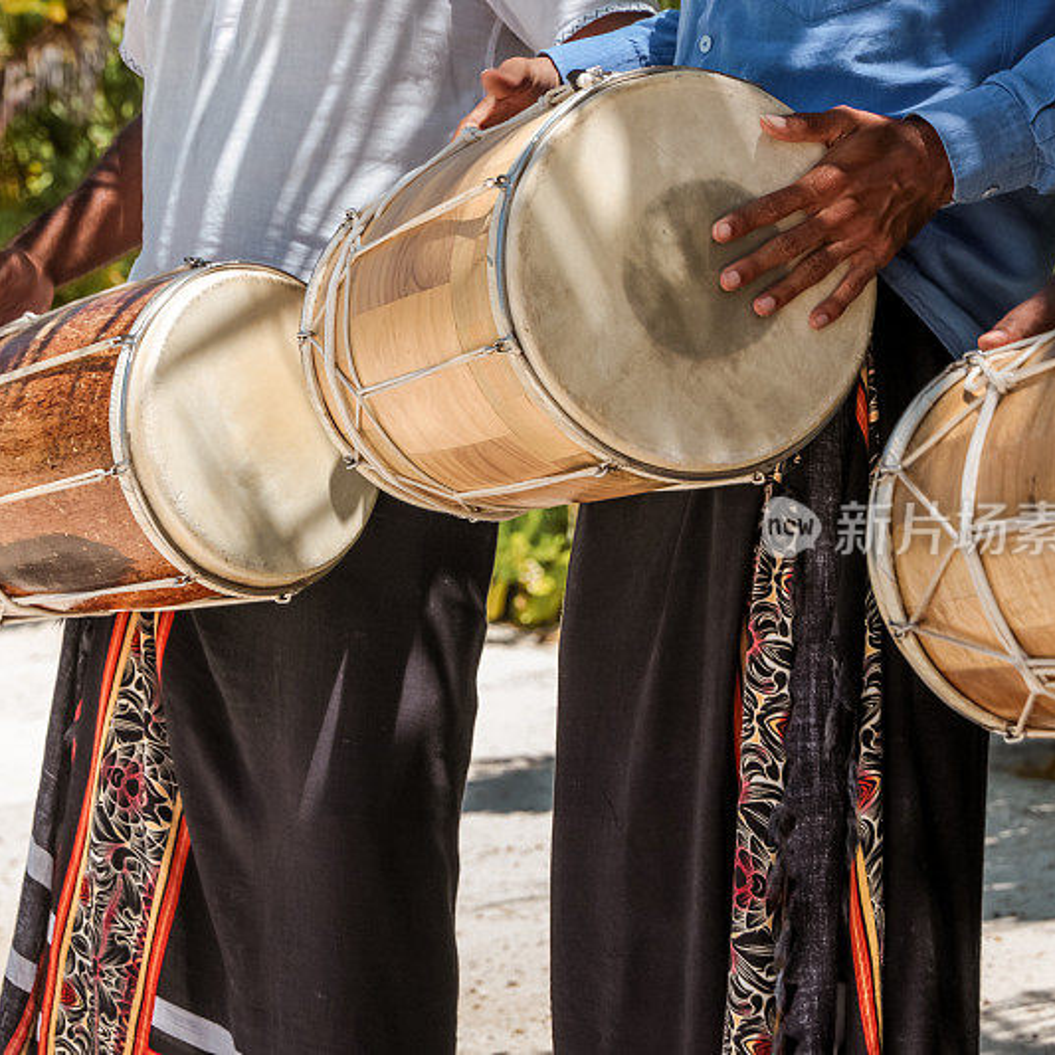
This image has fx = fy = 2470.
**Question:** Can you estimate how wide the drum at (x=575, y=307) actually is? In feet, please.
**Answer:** About 0.9 ft

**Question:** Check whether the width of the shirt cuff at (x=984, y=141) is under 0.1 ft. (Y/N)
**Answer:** N

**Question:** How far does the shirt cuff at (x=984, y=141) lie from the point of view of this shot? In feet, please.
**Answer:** About 5.8 ft

